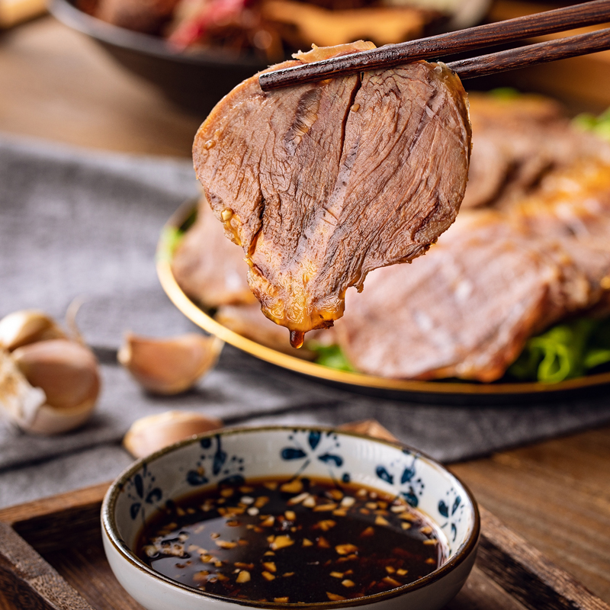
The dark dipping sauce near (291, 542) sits 31.1 centimetres from the camera.
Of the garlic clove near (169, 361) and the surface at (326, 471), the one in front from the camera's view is the surface at (326, 471).
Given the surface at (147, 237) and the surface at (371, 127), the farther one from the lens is the surface at (147, 237).
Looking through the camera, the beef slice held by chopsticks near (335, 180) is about 29.3 centimetres away.
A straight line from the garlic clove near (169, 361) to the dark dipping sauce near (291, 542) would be 12.6 centimetres long.
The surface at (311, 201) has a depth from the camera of 29.4 centimetres.
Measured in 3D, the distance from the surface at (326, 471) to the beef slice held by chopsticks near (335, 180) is 8.4 centimetres.
